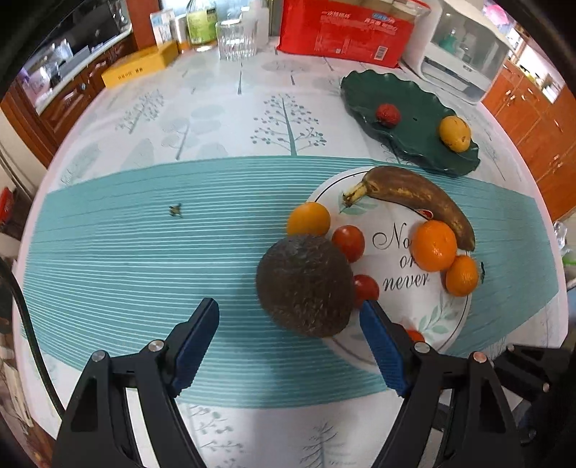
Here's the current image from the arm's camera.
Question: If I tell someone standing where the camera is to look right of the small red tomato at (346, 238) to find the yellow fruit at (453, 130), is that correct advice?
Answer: Yes

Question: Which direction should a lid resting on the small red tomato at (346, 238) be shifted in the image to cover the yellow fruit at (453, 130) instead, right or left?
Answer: Right

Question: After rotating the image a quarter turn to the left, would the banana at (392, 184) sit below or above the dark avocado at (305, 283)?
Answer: Above

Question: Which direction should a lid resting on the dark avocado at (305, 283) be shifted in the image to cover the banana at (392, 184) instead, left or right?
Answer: Right

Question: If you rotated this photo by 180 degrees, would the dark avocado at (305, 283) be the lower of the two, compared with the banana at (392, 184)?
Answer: No

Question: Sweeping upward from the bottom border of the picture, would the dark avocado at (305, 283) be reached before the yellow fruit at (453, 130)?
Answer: Yes

